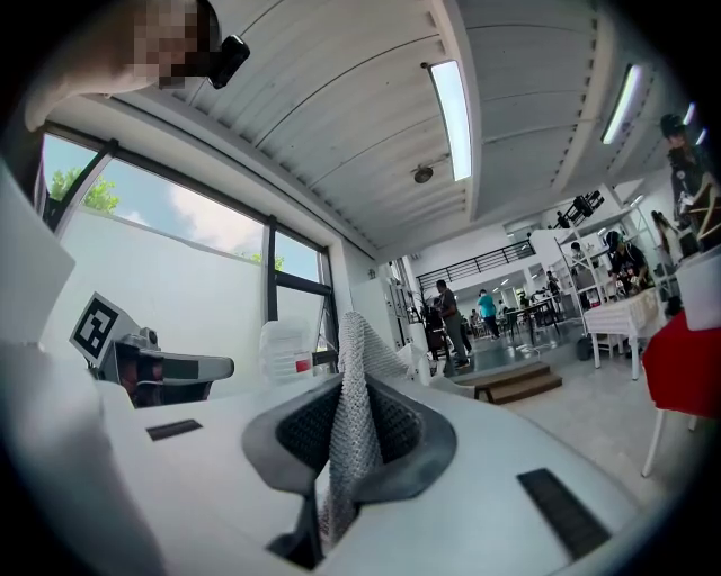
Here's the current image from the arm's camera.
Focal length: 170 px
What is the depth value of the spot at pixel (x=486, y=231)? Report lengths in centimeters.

447.0 cm.

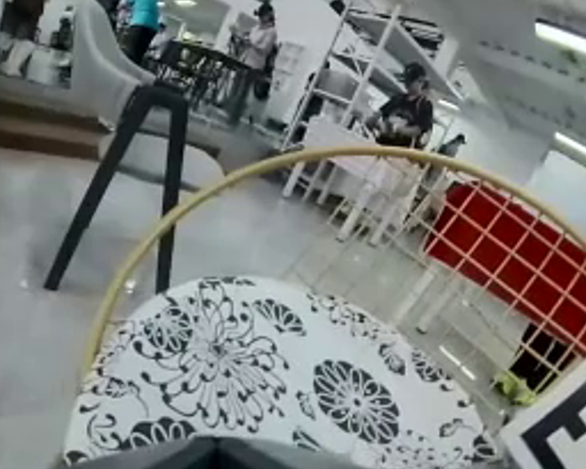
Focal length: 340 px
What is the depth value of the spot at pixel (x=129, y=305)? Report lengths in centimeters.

92.2 cm.

